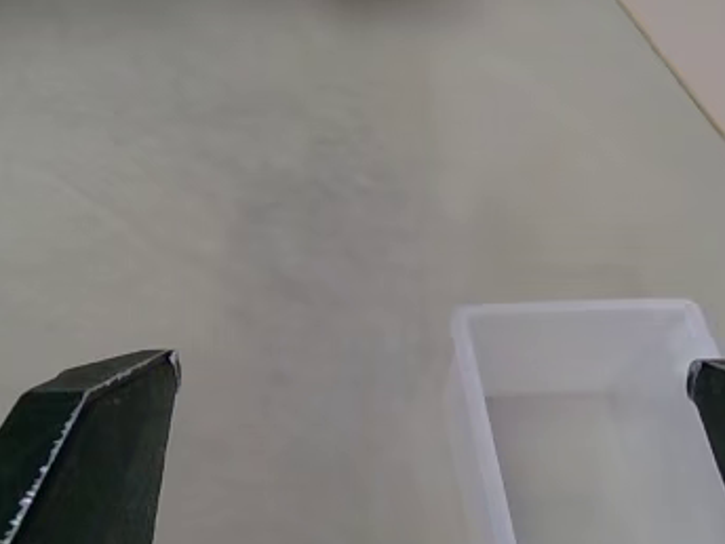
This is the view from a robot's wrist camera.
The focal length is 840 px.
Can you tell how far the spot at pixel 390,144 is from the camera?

The spot at pixel 390,144 sits about 0.337 meters away.

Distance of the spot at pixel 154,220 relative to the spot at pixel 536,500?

Around 0.159 meters.

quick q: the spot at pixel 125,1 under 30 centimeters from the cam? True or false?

false

